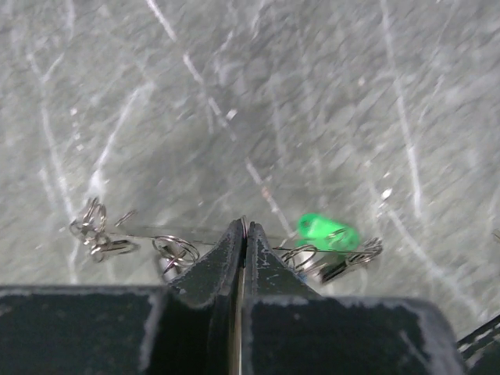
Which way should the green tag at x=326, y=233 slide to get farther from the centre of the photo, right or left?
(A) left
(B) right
B
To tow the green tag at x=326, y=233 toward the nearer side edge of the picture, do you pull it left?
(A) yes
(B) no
B
